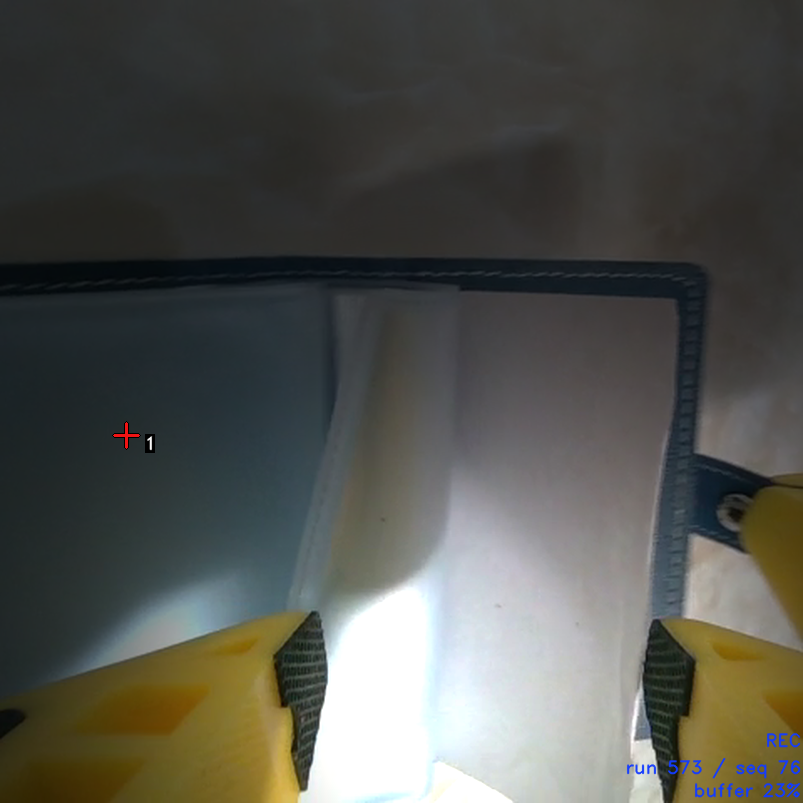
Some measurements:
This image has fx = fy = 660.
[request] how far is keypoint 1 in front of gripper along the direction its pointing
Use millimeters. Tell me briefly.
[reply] Around 22 millimeters forward.
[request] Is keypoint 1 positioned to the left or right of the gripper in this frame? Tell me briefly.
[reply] Left.
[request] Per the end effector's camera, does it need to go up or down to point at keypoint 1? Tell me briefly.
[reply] Shift up, then it points at keypoint 1.
